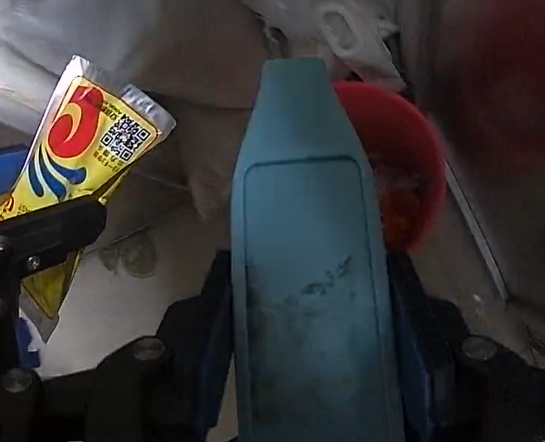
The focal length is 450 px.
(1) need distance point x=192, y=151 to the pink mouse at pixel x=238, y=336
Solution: No pink mouse in this image
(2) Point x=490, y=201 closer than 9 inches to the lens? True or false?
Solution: False
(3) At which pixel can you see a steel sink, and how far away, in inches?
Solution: No steel sink visible
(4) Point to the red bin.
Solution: x=406, y=162
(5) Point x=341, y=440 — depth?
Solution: 3.3 inches
